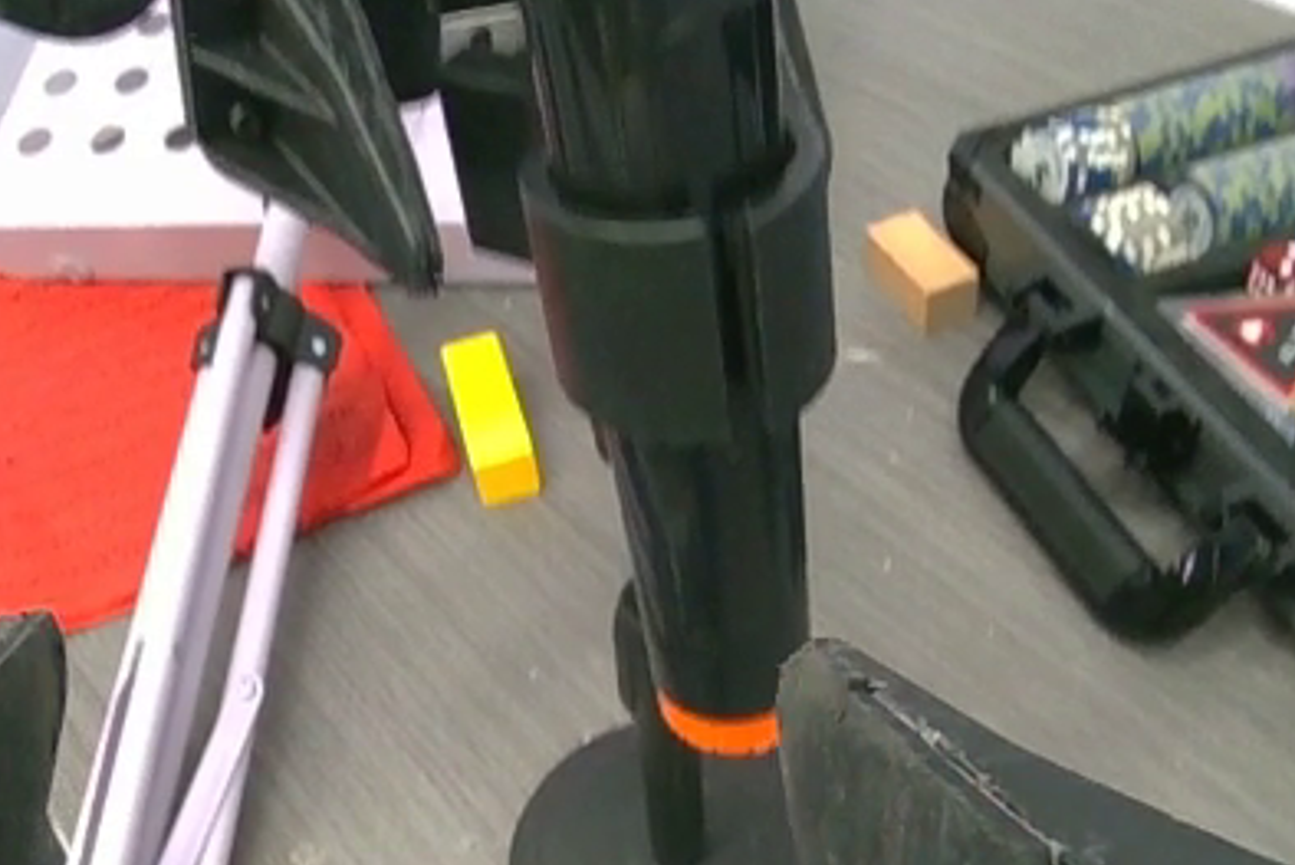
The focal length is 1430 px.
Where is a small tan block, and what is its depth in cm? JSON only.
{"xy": [921, 271], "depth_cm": 59.4}
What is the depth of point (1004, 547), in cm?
52.3
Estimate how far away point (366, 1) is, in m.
0.315
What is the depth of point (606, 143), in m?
0.207
